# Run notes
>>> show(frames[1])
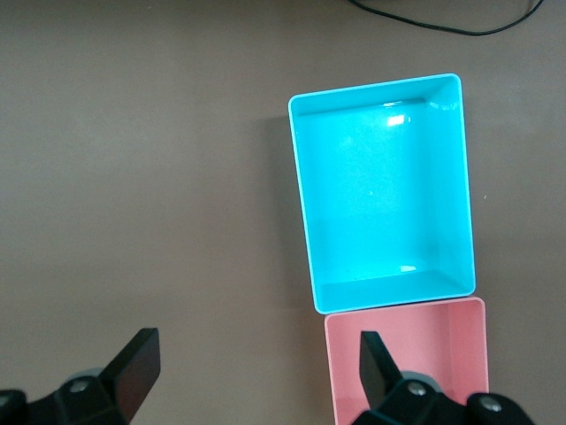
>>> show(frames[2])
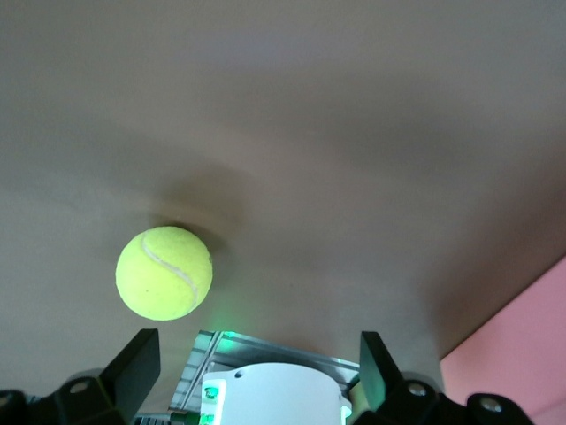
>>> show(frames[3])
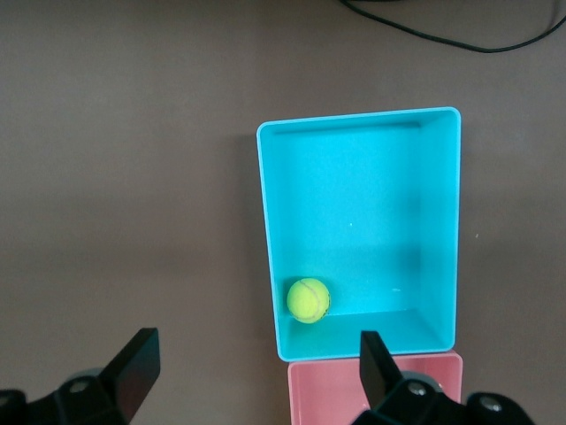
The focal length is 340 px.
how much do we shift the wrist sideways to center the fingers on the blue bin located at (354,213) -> 12.0 cm to the right
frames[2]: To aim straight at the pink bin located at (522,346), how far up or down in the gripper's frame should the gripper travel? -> 6.1 cm down
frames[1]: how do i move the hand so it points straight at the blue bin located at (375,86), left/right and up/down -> 13.9 cm to the right / 19.9 cm up
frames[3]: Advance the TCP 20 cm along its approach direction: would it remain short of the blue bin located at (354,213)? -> yes
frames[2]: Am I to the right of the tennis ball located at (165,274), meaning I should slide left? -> yes
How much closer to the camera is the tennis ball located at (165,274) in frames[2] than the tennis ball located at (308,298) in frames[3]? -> 26.9 cm
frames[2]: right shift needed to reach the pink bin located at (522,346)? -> yes
